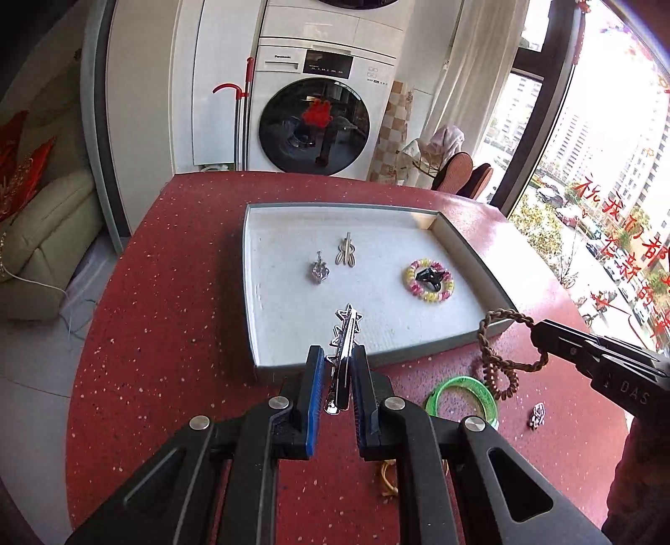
> Guess how far the point at (x=315, y=141) is from the lens.
41.4 inches
> Depth difference? the point at (x=191, y=156) vs. the point at (x=174, y=306).
27.8 inches
> Could you estimate how far the point at (x=557, y=236) is from the camera?
124.9 inches
> For my depth test, please say which of the point at (x=419, y=118) and the point at (x=269, y=336) is the farther object.
the point at (x=419, y=118)
> what depth is the point at (x=458, y=347) at
9.9 inches
> What is the distance between the point at (x=174, y=306) and the point at (x=269, y=336), measured point to point?
4.1 inches
